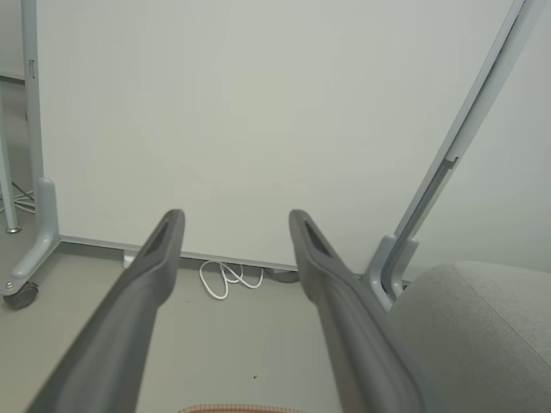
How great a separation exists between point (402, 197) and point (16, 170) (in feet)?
4.867

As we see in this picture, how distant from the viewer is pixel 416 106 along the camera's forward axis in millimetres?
692

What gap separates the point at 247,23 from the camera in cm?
54.6

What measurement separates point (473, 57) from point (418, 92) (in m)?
0.139

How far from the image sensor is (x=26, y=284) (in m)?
0.577

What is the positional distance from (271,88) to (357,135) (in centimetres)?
24.4

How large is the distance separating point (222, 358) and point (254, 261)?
0.930ft

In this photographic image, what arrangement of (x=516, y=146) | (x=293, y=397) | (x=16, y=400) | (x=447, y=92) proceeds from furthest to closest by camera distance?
(x=516, y=146) → (x=447, y=92) → (x=293, y=397) → (x=16, y=400)

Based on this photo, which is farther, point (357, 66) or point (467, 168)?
point (467, 168)

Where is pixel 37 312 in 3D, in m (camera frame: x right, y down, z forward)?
(-0.540, 0.244, 0.577)

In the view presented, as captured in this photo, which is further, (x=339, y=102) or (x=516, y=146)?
(x=516, y=146)

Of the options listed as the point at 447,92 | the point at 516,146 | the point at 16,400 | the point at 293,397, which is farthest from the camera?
the point at 516,146

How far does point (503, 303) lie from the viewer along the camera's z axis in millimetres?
503

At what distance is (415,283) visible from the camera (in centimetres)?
65.6

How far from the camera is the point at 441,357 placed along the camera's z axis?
0.530 metres

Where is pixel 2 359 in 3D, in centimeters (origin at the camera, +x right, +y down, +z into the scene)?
(-52.5, 29.9, 47.6)

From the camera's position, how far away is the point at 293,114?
650 millimetres

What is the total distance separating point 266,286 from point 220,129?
498 millimetres

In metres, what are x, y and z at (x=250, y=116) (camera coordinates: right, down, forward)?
(-0.057, -0.209, 0.636)

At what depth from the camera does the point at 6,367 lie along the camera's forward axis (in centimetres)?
46.8

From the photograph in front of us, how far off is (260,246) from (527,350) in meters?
0.574

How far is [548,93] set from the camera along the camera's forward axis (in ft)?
2.379

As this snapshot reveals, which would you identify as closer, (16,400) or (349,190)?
(16,400)
